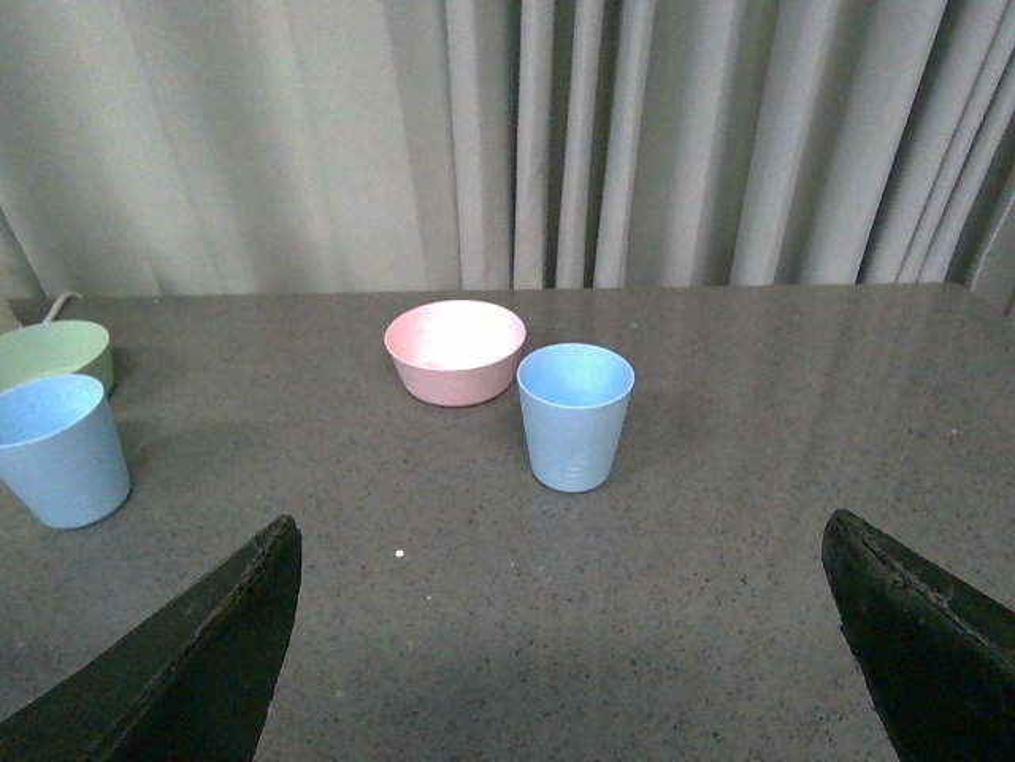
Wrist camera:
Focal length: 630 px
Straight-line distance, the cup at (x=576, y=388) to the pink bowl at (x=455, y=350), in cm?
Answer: approximately 18 cm
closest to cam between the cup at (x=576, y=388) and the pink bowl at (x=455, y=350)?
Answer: the cup
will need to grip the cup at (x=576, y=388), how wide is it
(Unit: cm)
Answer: approximately 6 cm
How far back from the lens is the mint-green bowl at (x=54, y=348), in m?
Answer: approximately 0.58 m
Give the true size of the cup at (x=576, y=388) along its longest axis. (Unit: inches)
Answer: approximately 4 in
